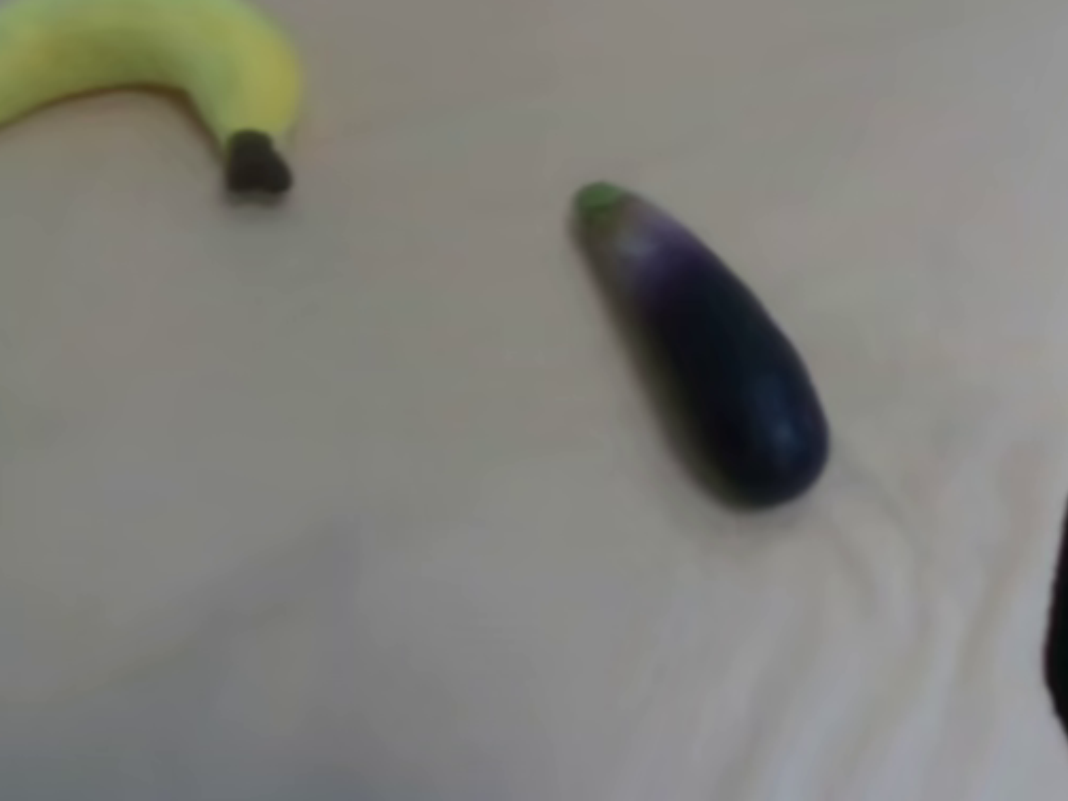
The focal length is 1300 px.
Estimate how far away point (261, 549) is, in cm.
44.9
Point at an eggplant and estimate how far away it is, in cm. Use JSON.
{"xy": [708, 344], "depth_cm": 45.4}
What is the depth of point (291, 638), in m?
0.43
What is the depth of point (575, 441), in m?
0.47
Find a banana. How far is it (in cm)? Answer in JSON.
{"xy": [119, 47], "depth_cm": 58.4}
